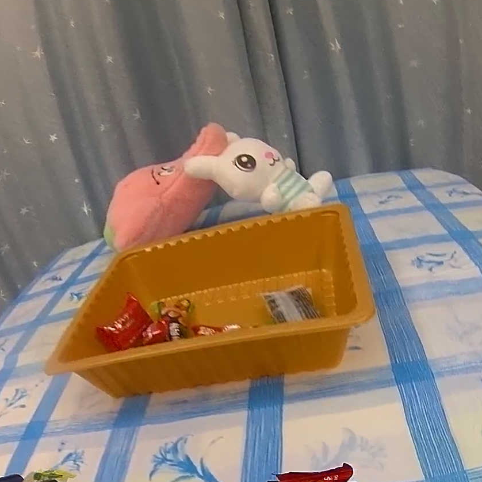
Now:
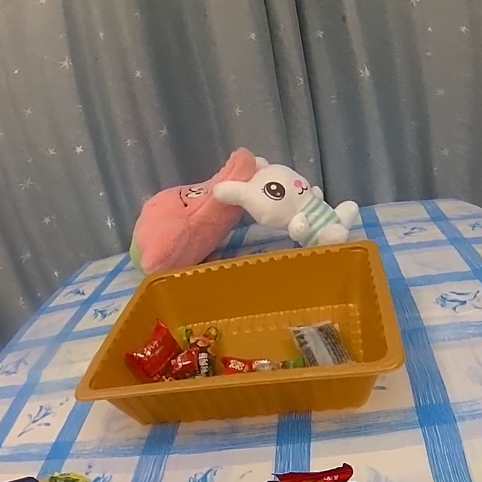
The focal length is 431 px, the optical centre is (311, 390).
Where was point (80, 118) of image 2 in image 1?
[53, 107]
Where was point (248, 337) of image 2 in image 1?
[221, 307]
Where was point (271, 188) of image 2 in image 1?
[241, 160]
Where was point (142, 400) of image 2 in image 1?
[111, 371]
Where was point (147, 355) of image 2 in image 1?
[118, 328]
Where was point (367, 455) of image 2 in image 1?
[342, 416]
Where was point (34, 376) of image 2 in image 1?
[11, 361]
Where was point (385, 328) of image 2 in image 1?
[354, 284]
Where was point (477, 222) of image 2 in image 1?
[454, 188]
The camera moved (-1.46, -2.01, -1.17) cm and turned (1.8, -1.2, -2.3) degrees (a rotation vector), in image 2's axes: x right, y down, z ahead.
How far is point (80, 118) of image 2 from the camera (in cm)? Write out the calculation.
In image 1: (53, 107)
Lens distortion: too large to triangulate
Depth: about 63.0 cm
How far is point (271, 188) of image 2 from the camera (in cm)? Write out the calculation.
In image 1: (241, 160)
Lens distortion: too large to triangulate
Depth: about 51.7 cm
